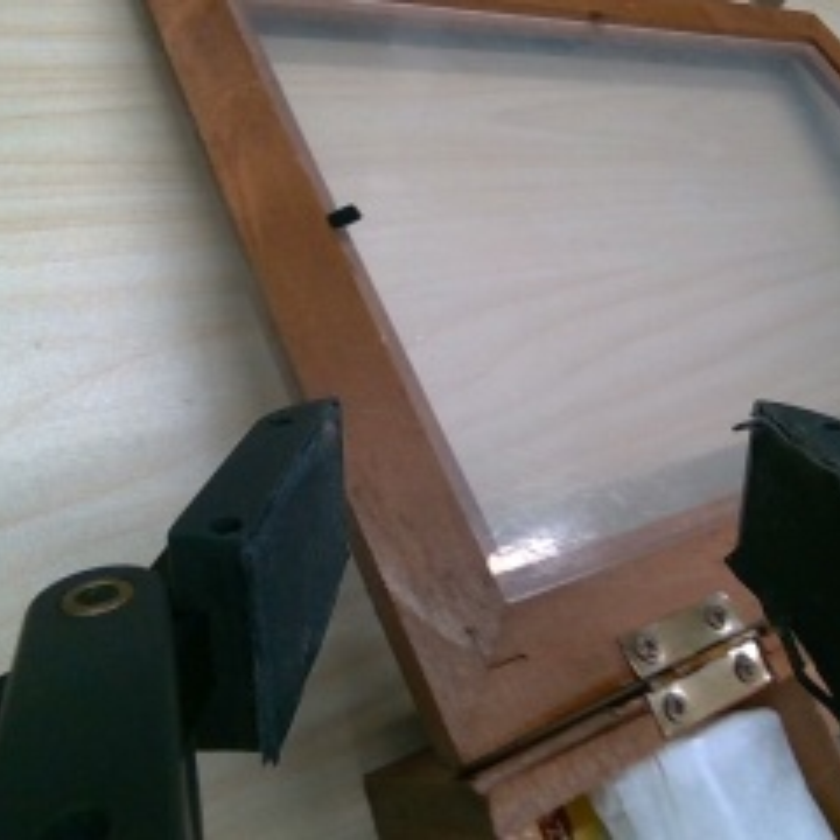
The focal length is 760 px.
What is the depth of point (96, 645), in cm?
6.1
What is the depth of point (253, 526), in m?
0.071
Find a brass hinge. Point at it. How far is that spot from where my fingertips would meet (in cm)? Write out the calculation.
Where the fingertips would meet: pixel (552, 464), depth ≈ 11.2 cm
Brass hinge: pixel (691, 656), depth ≈ 11.8 cm
Forward = object depth - fingertip depth = 11.8 - 11.2 = 0.6 cm
Right of the fingertips ≈ 2.2 cm
Down from the fingertips ≈ 3.0 cm
Distance = √(forward² + right² + down²) = √(0.6² + 2.2² + 3.0²) = 3.8 cm
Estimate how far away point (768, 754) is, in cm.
12.5
